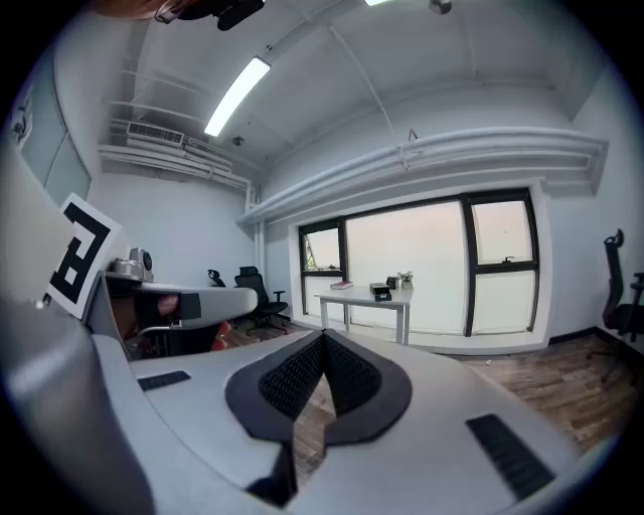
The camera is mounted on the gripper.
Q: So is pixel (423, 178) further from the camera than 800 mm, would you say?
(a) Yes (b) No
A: a
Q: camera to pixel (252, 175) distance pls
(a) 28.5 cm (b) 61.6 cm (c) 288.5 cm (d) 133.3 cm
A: c
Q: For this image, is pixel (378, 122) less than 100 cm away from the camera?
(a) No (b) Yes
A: a
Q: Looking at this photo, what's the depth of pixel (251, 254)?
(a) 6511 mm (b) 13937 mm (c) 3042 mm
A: c
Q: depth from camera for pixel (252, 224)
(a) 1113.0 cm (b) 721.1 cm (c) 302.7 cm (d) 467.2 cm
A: c
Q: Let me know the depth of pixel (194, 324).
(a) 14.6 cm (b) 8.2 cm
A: b
